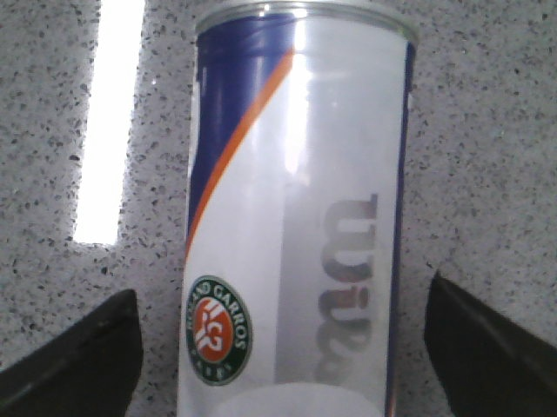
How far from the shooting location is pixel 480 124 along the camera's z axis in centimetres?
20.3

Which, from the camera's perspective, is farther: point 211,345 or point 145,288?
point 145,288

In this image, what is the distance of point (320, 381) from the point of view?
0.098 metres

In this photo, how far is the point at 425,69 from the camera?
0.646 ft

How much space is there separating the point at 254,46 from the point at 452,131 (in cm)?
13.7

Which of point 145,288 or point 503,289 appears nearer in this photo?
point 145,288

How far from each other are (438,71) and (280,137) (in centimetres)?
13.5

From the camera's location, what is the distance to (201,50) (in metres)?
0.104

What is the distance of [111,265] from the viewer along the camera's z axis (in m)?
0.175

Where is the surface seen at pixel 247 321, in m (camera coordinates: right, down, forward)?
(-0.006, 0.028, 0.097)

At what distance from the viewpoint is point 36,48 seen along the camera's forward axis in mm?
168

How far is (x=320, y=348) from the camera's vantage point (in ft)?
0.321

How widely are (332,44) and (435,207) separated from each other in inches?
4.99

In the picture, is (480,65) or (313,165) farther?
(480,65)

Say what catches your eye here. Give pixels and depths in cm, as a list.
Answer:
- green-red emblem (218,330): 10.0 cm
- can (295,173): 9.5 cm

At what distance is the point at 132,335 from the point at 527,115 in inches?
7.85

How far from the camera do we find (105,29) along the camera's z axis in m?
0.172

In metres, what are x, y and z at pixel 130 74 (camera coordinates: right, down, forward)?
(-0.058, -0.050, 0.174)
